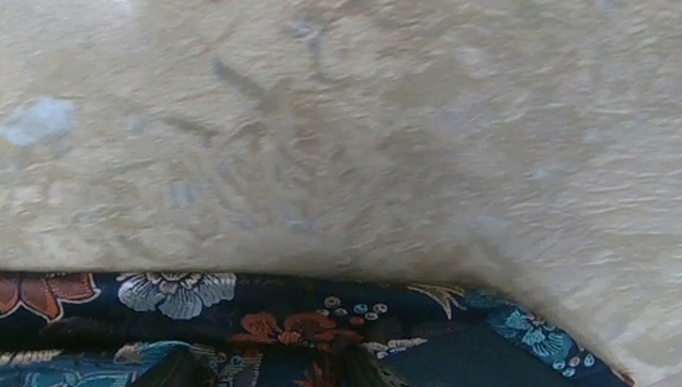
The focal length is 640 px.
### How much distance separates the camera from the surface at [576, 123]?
Approximately 11.8 cm.

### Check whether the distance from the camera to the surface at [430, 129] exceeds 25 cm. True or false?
False.

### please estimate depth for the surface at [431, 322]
Approximately 13.9 cm.

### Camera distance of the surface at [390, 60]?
Approximately 10.9 cm.

